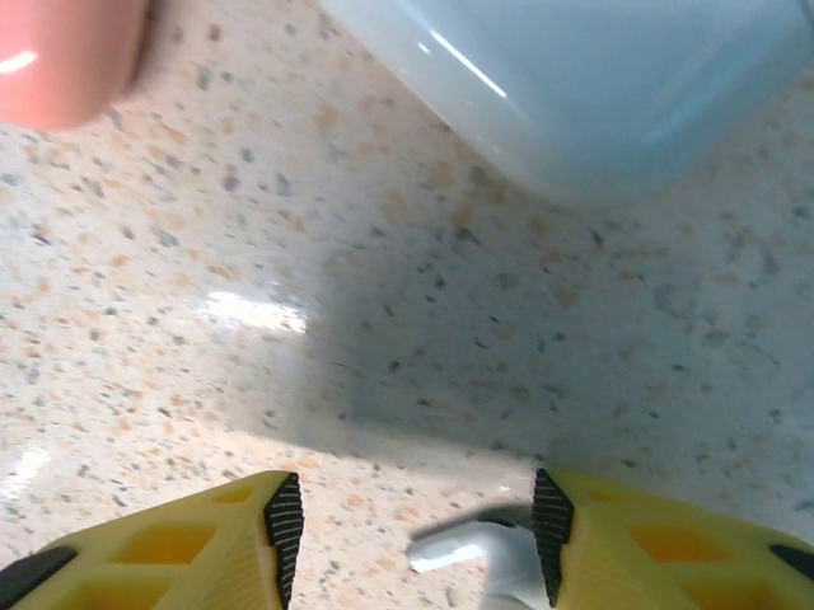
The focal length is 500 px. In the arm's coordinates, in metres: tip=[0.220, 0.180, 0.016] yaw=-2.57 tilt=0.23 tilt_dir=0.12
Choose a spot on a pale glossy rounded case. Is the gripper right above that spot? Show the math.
Pale glossy rounded case: at (585, 89)
Going straight down, the gripper lands at: (424, 468)
Error right in the image ≈ 0.022 m
Error up in the image ≈ 0.069 m
Image right, in the arm's axes = (cos(yaw), sin(yaw)) = (cos(-2.57), sin(-2.57)) = (-0.841, -0.541)
Image up, in the arm's axes = (-sin(yaw), cos(yaw)) = (0.541, -0.841)
Move = error right × image right + error up × image up = 0.022 × (-0.841, -0.541) + 0.069 × (0.541, -0.841) = (0.019, -0.070) m
New position = tip + move = (0.220, 0.180) + (0.019, -0.070) = (0.239, 0.110) m
Distance to move = √(0.019² + (-0.070)²) = 0.073 m
Lined up (within 0.02 m)? 0.073 ≥ 0.02, so no
